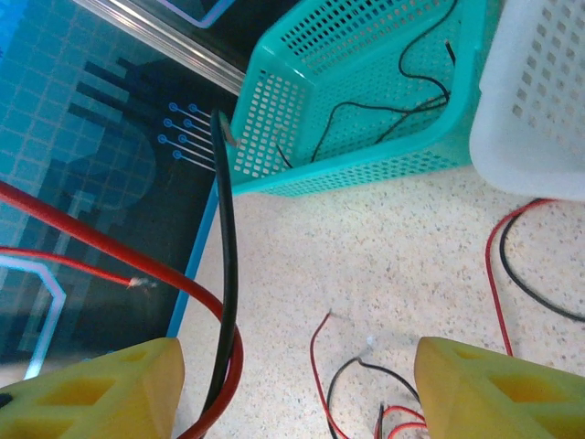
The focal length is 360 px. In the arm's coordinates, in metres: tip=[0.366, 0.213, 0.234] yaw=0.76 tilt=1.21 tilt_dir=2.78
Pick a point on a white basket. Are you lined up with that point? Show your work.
White basket: at (526, 142)
Spot straight below the gripper: (573, 400)
Error right in the picture ≈ 0.046 m, after correcting for the viewing angle (in raw pixels, the point is left of the landing spot)
Error up in the picture ≈ 0.128 m
Picture right, in the arm's axes = (cos(yaw), sin(yaw)) = (cos(0.76), sin(0.76)) = (0.725, 0.689)
Picture up, in the arm's axes = (-sin(yaw), cos(yaw)) = (-0.689, 0.725)
Move = error right * picture right + error up * picture up = 0.046 * (0.725, 0.689) + 0.128 * (-0.689, 0.725) = (-0.055, 0.124) m
New position = tip + move = (0.366, 0.213) + (-0.055, 0.124) = (0.311, 0.337) m
Length of the move = sqrt((-0.055)^2 + 0.124^2) = 0.136 m
Lined up (within 0.02 m)? 0.136 >= 0.02, so no
